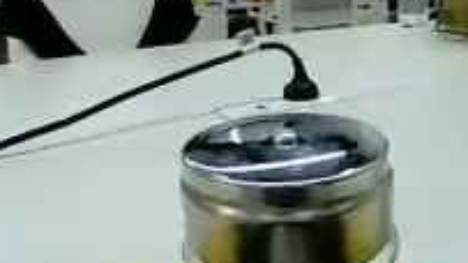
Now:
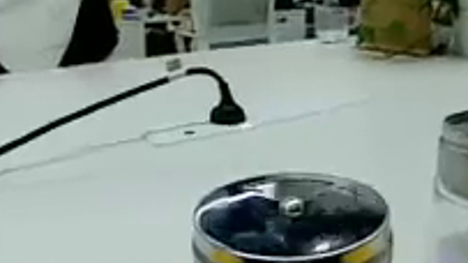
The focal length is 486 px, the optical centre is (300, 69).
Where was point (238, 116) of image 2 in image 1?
[312, 92]
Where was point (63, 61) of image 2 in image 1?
[141, 43]
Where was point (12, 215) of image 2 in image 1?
[72, 183]
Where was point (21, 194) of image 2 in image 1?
[84, 164]
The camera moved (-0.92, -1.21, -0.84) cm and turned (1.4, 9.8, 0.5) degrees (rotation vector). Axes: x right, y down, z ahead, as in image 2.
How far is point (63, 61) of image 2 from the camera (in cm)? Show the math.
Match in image 1: (141, 43)
Lens distortion: too large to triangulate
Estimated depth ≈ 98.2 cm
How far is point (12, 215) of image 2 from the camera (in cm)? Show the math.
Match in image 1: (72, 183)
Lens distortion: too large to triangulate
Estimated depth ≈ 26.5 cm
